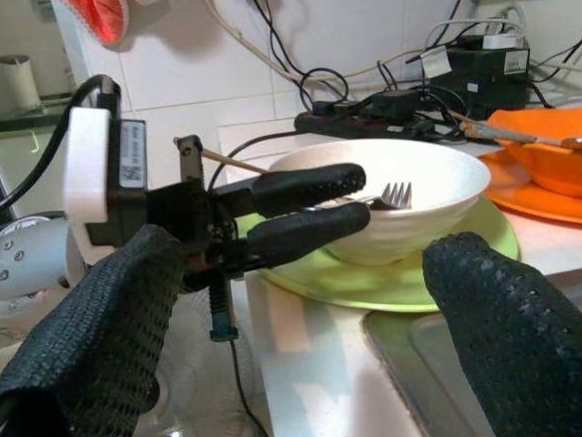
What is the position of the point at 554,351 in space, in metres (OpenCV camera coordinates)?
(0.039, 0.020, 0.061)

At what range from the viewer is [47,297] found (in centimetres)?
19.9

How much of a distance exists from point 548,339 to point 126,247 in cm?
7.8

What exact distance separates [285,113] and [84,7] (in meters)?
0.409

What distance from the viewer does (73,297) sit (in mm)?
68

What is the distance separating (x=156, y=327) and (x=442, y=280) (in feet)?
0.208

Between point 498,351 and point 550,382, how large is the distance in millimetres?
11

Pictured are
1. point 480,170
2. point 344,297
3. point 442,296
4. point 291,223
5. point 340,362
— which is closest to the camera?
point 442,296

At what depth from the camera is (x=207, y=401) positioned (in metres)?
0.800

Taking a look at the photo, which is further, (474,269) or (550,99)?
(550,99)

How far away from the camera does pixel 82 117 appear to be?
13.8 cm

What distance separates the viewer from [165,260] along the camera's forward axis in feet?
0.289

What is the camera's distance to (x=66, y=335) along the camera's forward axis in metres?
0.060

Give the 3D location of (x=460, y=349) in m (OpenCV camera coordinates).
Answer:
(0.036, 0.028, 0.085)

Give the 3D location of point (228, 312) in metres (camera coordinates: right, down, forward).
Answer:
(-0.031, 0.047, 0.198)

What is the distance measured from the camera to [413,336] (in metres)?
0.227

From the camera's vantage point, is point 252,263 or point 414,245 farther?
point 414,245

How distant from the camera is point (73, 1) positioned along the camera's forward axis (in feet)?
2.284

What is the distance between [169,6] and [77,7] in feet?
0.524

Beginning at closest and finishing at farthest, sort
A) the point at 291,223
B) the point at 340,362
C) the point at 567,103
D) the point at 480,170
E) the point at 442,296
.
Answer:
the point at 442,296 < the point at 291,223 < the point at 340,362 < the point at 480,170 < the point at 567,103

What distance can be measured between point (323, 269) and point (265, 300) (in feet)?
0.150

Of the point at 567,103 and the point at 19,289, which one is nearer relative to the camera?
the point at 19,289

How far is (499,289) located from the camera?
0.241 feet
